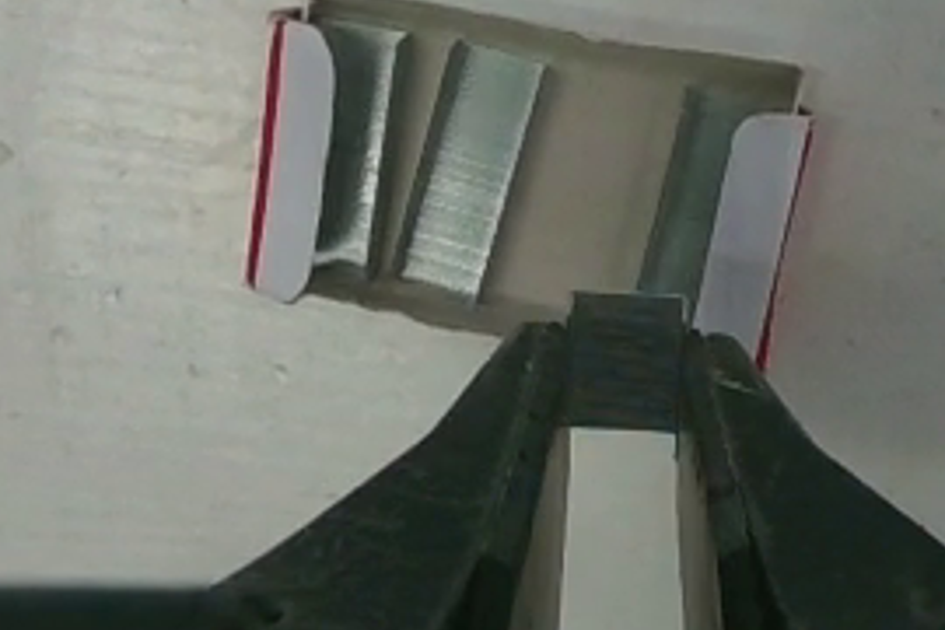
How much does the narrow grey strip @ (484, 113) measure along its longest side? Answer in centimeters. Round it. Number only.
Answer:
3
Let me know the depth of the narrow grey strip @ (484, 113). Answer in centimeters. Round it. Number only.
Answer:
19
